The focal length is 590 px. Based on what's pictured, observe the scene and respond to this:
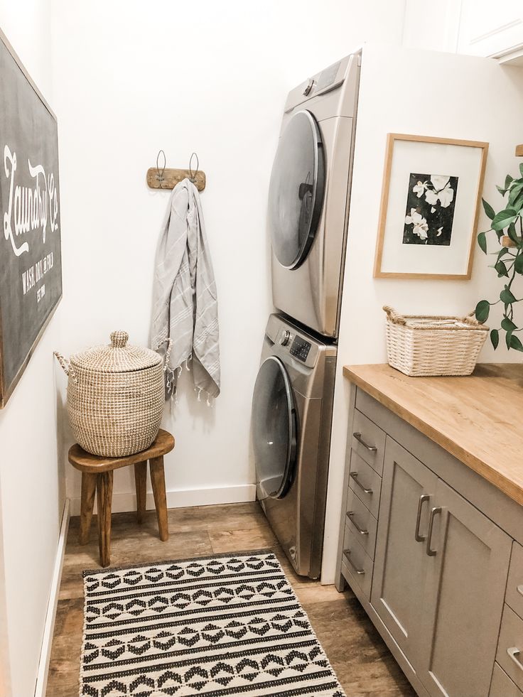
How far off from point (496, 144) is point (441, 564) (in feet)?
4.51

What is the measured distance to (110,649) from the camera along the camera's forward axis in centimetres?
183

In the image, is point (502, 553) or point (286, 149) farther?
point (286, 149)

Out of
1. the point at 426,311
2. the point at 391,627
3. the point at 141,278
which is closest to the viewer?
the point at 391,627

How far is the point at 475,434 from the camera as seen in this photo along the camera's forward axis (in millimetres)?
1439

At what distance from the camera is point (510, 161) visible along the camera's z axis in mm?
2021

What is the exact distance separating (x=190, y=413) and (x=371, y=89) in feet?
4.99

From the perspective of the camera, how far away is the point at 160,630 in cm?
192

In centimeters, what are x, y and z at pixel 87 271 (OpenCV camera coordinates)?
(-71, -32, 241)

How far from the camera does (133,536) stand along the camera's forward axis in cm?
247

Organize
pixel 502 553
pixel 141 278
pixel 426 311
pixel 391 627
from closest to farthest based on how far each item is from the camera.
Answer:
pixel 502 553
pixel 391 627
pixel 426 311
pixel 141 278

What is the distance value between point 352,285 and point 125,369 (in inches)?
33.9

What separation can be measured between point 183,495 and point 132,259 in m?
1.10

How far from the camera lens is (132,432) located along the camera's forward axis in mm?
2170

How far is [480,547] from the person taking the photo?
133 centimetres

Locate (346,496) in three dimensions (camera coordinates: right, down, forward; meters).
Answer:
(0.30, 0.53, 2.10)

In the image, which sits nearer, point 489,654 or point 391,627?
point 489,654

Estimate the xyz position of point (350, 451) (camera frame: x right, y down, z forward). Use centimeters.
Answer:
(31, 36, 206)

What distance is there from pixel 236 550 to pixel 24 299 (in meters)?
1.54

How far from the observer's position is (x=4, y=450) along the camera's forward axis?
3.73ft

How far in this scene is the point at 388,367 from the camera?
207 centimetres

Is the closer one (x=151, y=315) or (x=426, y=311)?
(x=426, y=311)

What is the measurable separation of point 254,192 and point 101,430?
1177 millimetres
